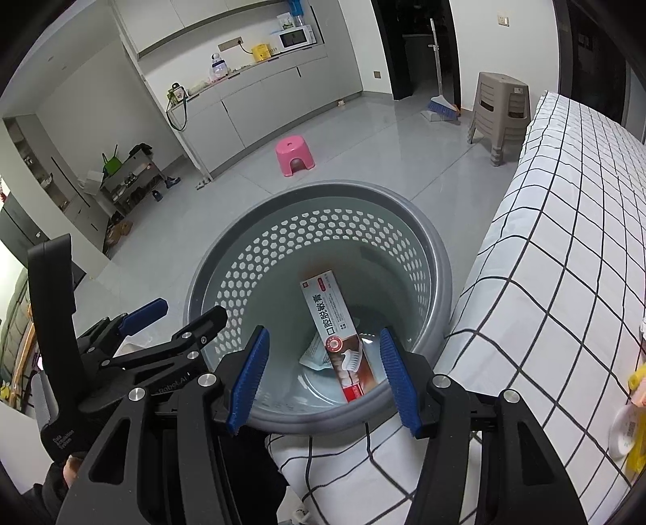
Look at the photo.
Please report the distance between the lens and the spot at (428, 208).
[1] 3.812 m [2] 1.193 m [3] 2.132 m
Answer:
[2]
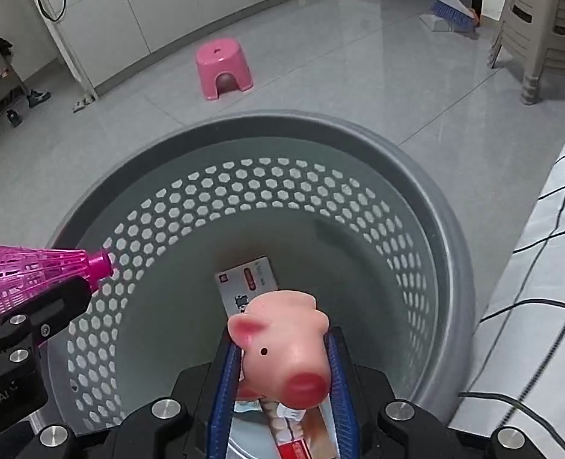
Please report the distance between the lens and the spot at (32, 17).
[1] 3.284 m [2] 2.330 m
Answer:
[2]
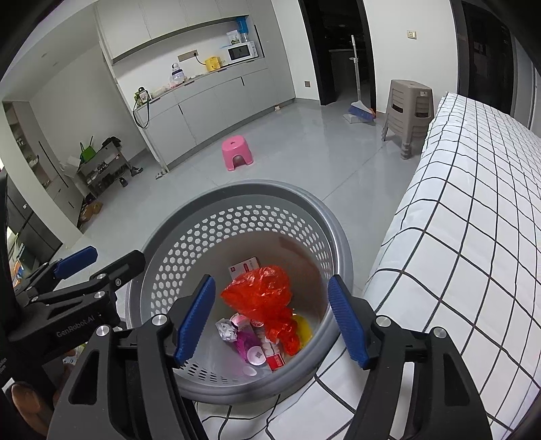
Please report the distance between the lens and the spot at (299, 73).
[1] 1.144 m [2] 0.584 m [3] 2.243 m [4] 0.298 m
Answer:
[3]
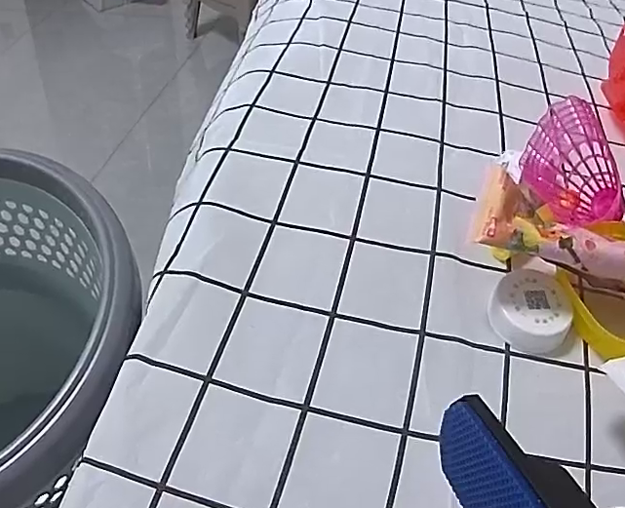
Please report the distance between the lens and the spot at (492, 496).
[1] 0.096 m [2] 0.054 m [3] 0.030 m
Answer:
[1]
